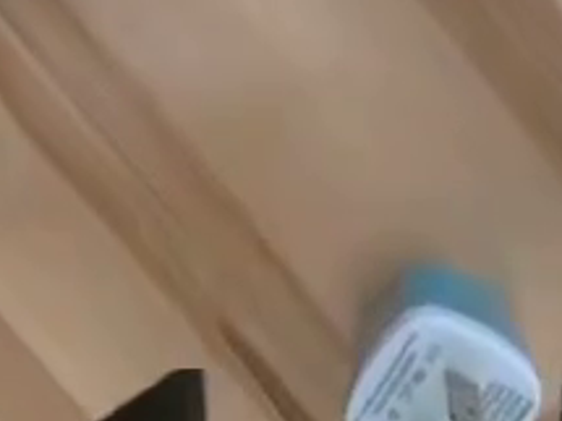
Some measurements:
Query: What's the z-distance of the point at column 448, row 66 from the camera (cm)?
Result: 17.0 centimetres
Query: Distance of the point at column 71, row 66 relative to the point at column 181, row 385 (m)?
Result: 0.102 metres
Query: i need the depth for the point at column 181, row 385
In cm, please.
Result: 9.7 centimetres
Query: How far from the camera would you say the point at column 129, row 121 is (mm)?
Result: 182 millimetres
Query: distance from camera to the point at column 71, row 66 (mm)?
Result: 180 millimetres
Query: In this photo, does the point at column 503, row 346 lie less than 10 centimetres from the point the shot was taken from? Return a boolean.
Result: false
